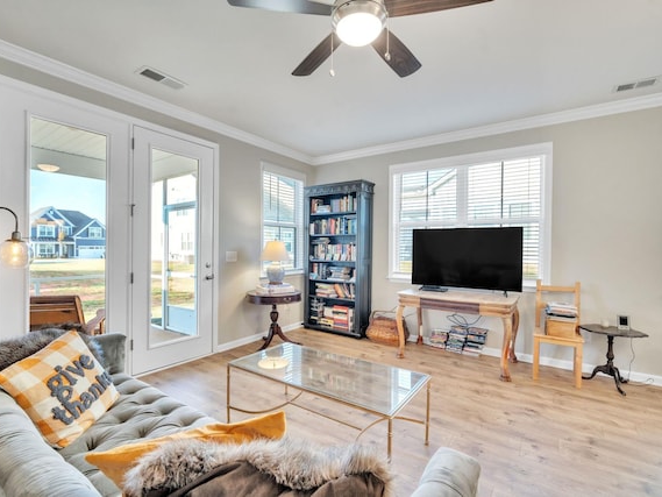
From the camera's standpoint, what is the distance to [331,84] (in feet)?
9.24

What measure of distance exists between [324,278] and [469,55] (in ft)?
10.4

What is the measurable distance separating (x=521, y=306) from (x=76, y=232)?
4.23 meters

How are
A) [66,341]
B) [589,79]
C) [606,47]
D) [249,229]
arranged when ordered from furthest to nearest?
[249,229], [589,79], [606,47], [66,341]

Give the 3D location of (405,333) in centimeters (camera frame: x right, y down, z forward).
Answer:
(94, 107, 422)

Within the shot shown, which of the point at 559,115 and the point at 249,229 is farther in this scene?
the point at 249,229

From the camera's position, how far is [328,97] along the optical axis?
3059 mm

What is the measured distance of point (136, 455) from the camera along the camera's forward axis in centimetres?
77

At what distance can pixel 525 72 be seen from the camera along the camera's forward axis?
261 centimetres

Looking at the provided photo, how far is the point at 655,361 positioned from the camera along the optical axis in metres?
2.98

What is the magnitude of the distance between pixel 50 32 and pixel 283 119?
6.39ft

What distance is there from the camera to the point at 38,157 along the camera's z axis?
2470mm

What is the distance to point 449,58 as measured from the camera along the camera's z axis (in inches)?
95.6

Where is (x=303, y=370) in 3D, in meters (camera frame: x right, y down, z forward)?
(-0.19, 0.82, 2.23)

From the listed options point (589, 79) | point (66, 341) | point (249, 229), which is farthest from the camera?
point (249, 229)

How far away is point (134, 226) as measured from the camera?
9.79 feet

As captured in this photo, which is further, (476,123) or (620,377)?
(476,123)

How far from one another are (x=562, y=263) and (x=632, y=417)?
1453 mm

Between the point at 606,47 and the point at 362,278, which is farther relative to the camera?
the point at 362,278

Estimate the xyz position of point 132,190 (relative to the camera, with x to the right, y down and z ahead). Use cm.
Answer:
(-177, -52, 296)

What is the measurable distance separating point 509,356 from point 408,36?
10.1 feet

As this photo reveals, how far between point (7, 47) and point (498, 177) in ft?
14.3

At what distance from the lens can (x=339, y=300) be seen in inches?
189
